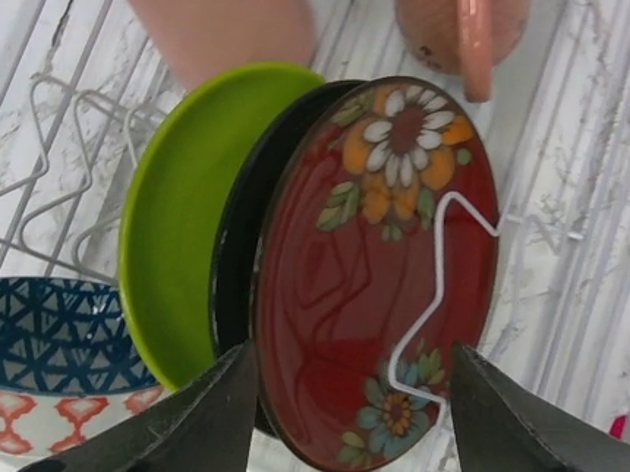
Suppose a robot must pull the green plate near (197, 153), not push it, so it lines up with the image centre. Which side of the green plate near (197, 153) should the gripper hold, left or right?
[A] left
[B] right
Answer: B
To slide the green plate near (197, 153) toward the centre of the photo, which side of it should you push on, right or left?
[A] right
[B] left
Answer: B
